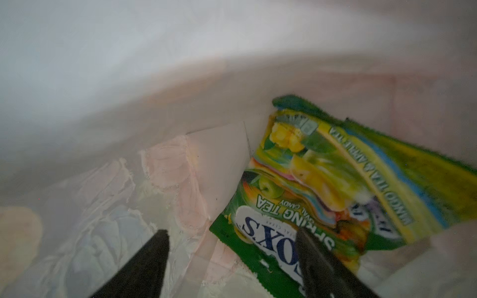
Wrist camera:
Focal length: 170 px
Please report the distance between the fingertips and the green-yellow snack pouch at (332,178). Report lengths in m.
0.082 m
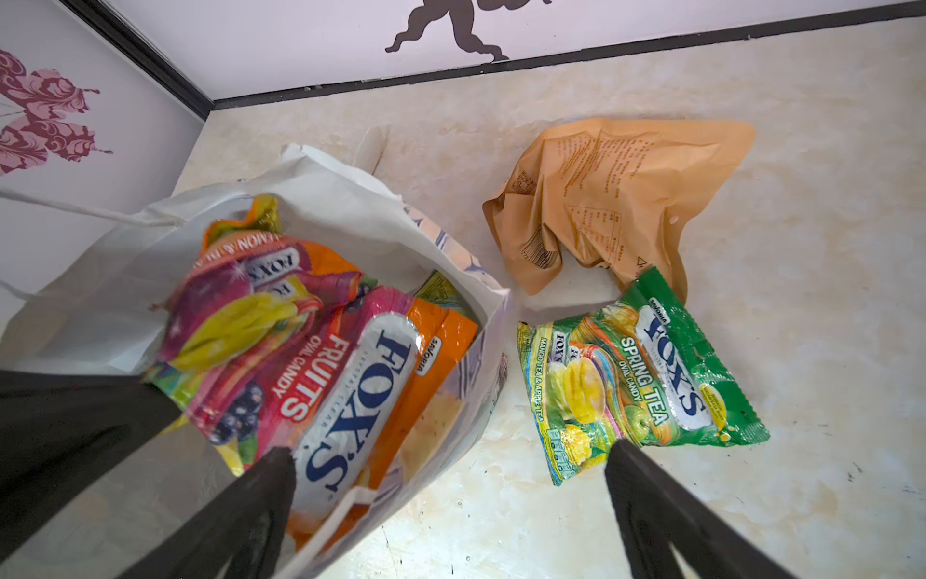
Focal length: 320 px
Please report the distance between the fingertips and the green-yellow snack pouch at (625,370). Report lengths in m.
0.229 m
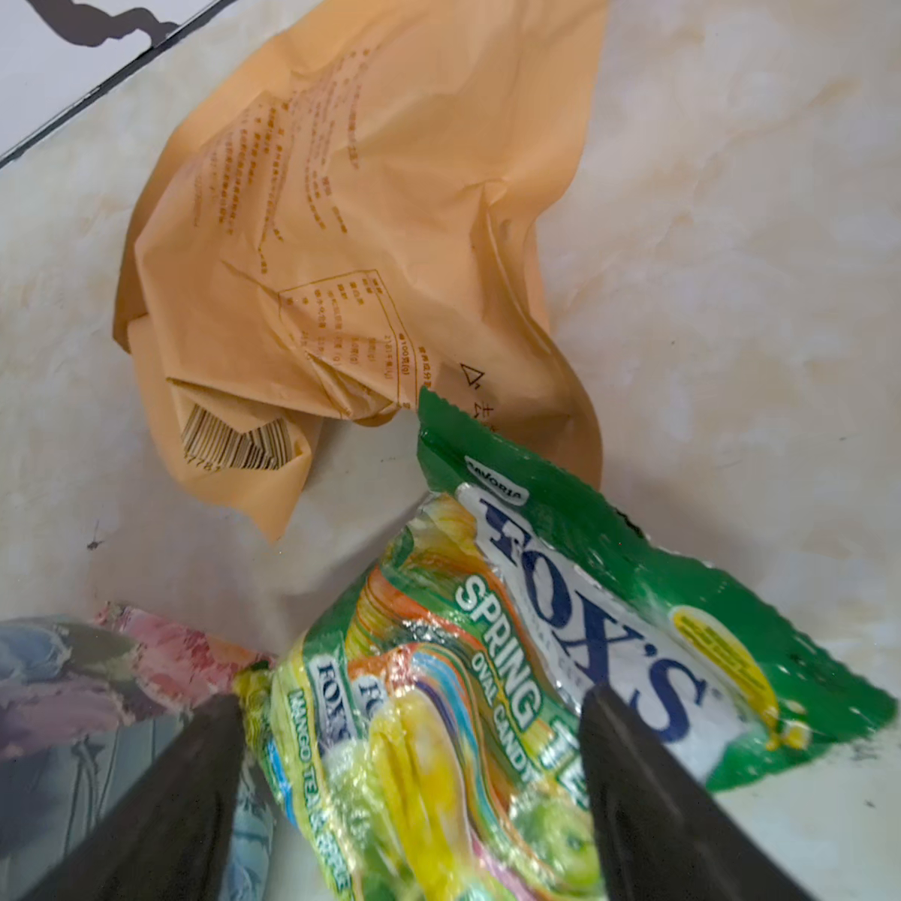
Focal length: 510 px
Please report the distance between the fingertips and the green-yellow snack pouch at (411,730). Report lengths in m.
0.056 m
